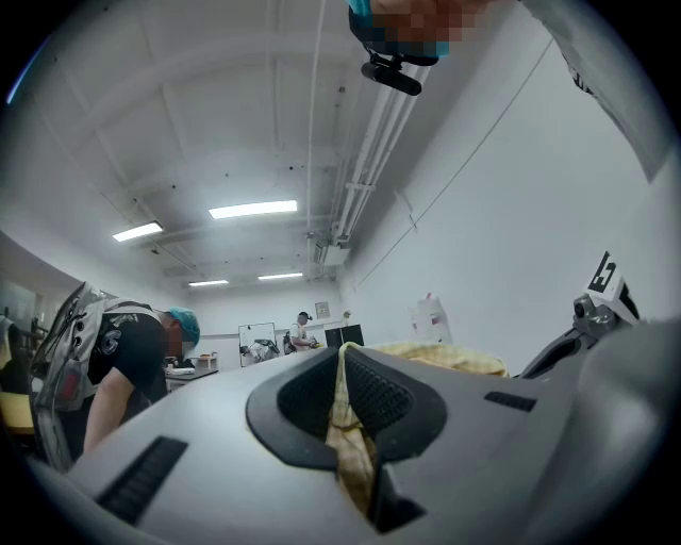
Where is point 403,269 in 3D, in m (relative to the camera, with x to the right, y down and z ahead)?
(0.855, 0.003, 2.043)

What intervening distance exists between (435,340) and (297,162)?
3.009m

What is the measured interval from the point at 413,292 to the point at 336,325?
4052mm

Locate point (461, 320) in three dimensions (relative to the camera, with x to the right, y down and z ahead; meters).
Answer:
(1.097, 0.462, 1.210)

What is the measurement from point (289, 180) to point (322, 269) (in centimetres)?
322.8

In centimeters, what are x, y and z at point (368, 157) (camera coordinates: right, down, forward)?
(33.0, -125.8, 157.0)

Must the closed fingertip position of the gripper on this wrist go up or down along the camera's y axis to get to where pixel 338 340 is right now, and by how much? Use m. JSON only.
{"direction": "down", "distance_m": 1.097}

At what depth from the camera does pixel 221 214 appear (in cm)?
183.6

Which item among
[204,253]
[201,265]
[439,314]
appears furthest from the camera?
[201,265]

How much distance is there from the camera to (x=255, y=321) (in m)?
4.804

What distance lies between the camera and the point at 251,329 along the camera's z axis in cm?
472.3

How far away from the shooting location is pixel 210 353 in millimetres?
4074

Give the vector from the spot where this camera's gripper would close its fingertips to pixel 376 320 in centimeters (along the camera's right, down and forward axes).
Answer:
(70.9, 94.2, 288.4)

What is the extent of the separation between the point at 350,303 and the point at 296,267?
2.059 metres

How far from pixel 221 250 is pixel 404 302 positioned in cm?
438.5

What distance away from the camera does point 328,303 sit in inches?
222.43

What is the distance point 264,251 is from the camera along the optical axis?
4163 mm

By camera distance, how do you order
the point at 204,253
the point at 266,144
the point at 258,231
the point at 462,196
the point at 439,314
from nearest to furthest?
the point at 462,196 < the point at 439,314 < the point at 266,144 < the point at 258,231 < the point at 204,253

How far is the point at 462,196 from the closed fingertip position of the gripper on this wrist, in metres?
1.560

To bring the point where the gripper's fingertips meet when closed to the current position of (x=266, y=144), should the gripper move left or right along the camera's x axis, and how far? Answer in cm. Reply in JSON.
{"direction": "left", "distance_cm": 105.0}

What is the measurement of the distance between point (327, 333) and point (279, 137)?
295.5 centimetres

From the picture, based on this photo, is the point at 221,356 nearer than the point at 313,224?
No

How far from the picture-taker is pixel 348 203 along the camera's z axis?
210.0 cm

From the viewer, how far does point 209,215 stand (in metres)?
2.700

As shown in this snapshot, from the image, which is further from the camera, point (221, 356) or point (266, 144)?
point (221, 356)

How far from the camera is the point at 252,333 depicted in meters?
4.692

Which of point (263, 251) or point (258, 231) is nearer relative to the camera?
point (258, 231)
